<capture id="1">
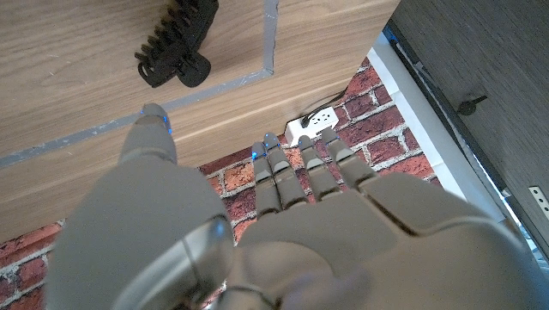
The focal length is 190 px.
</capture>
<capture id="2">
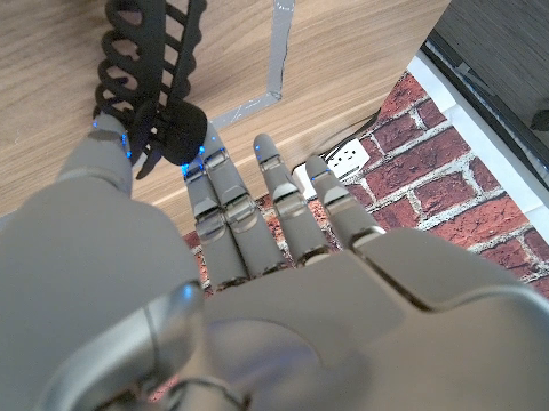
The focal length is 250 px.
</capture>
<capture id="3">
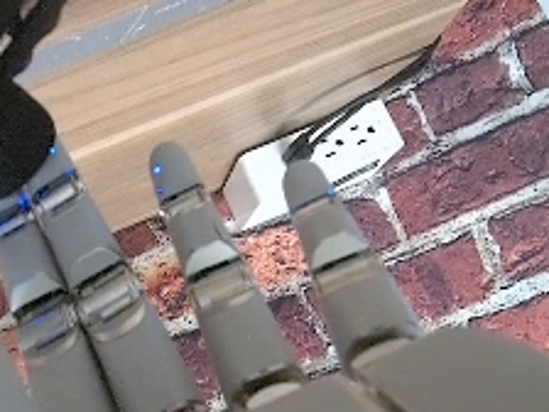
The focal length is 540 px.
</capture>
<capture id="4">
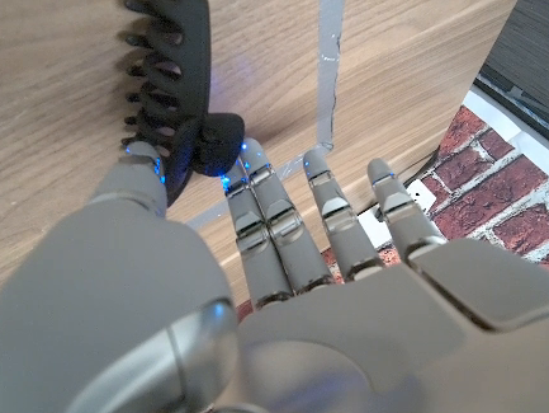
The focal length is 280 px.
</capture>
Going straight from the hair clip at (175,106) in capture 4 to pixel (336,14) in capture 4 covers 12.2 centimeters.
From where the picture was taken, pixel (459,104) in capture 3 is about 61.4 centimeters away.
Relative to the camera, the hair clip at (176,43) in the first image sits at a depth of 17.0 centimeters.
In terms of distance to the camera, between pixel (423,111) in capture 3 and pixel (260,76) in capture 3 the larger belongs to pixel (423,111) in capture 3.
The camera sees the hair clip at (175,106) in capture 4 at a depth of 13.4 centimeters.
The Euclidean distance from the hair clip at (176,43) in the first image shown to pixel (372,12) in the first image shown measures 29.0 centimeters.
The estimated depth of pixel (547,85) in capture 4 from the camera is 126.8 centimeters.
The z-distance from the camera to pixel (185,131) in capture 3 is 39.8 centimeters.
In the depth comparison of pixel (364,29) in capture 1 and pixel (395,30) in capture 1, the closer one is pixel (364,29) in capture 1.
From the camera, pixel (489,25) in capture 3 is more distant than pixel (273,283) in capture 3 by 10.8 centimeters.
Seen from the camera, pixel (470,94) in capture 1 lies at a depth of 118.0 centimeters.
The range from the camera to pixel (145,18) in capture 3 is 26.9 centimeters.
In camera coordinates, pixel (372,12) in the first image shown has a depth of 29.0 centimeters.
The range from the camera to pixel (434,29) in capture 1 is 125.5 centimeters.
